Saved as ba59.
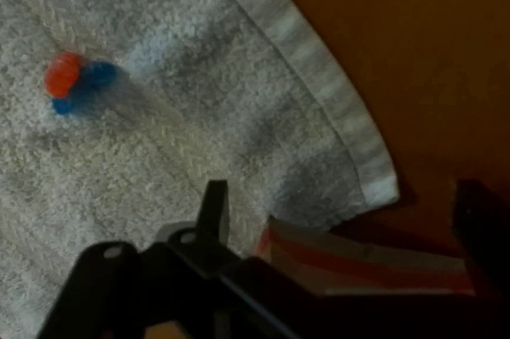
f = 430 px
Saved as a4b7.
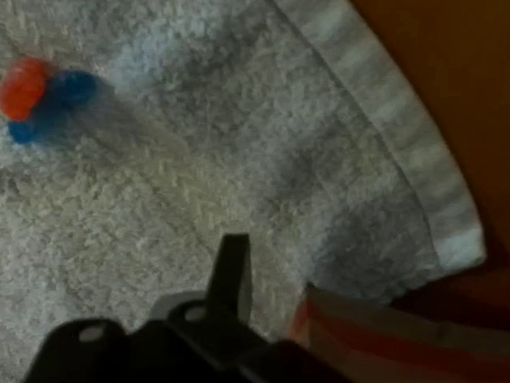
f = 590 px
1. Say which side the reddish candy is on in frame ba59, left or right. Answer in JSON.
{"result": "left"}
